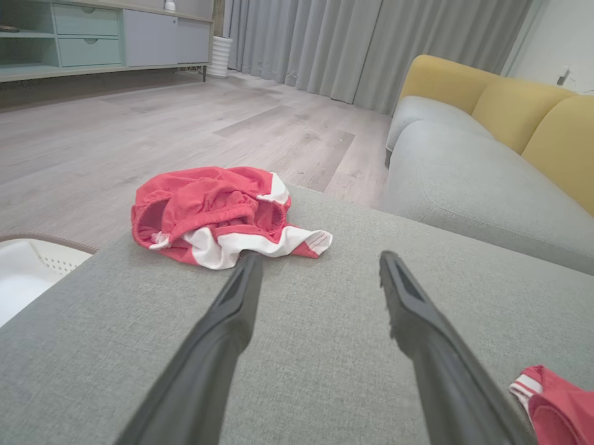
(1) distance camera pixel (x=294, y=272)
[inches] Tell me briefly.
Solution: About 12.4 inches from the camera.
(2) What's the distance from my viewpoint to pixel (x=555, y=141)? [inches] Answer in a sentence.
Solution: Pixel (x=555, y=141) sits about 47.3 inches away.
(3) Measure how far pixel (x=68, y=251) and pixel (x=358, y=399) are from each other. [inches] Tell me briefly.
Solution: Around 24.6 inches.
(4) Is pixel (x=68, y=251) in front of pixel (x=194, y=344), as seen from the camera?
Solution: No
(5) What depth would a depth sensor at the camera report for pixel (x=358, y=399)? [inches] Answer in a sentence.
Solution: It's about 8.4 inches away.
(6) I'm trying to tell which is farther from the camera, pixel (x=48, y=314) or pixel (x=419, y=49). Tell me briefly.
Solution: Probably pixel (x=419, y=49).
(7) Now find how far pixel (x=555, y=141) is from pixel (x=194, y=344). [inches] Answer in a sentence.
Solution: My estimate is 64.7 inches.
